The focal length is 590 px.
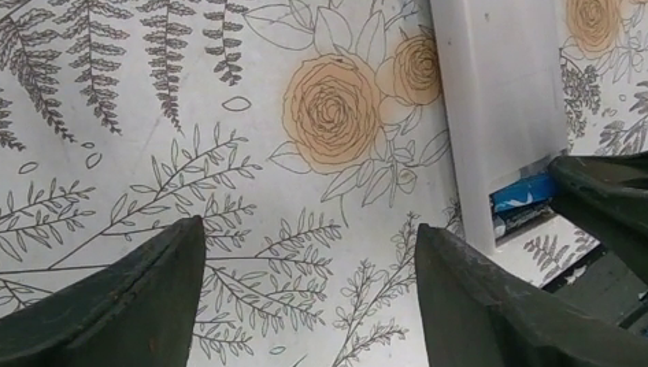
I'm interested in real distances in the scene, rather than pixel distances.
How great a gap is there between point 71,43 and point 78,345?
0.358 feet

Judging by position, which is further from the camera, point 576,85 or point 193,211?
point 576,85

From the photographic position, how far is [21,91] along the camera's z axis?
0.153 metres

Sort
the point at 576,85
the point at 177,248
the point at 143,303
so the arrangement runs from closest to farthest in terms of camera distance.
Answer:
the point at 143,303
the point at 177,248
the point at 576,85

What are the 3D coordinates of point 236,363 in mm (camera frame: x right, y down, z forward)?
(-29, 59, 194)

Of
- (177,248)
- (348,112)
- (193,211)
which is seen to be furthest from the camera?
(348,112)

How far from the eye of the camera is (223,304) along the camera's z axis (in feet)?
0.623

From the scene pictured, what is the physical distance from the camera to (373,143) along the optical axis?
0.212 metres

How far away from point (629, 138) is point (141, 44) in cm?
23.9

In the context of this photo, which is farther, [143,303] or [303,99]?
[303,99]

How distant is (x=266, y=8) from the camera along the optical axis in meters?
0.185

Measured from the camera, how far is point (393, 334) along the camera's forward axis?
0.227 meters

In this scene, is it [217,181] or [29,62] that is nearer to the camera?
[29,62]

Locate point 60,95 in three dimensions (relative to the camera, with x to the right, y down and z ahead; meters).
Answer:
(-0.071, -0.024, 0.158)

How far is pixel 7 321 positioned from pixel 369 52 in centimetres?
15.3

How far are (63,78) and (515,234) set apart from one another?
0.588 feet

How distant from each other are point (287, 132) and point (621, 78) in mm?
182

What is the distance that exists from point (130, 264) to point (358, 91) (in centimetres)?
11.8

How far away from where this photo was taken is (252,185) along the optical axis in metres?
0.190

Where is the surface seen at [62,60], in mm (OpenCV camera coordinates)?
(-71, -33, 157)

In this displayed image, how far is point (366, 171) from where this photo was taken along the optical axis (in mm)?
212

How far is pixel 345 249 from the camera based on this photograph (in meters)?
0.212

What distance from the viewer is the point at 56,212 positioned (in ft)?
0.528
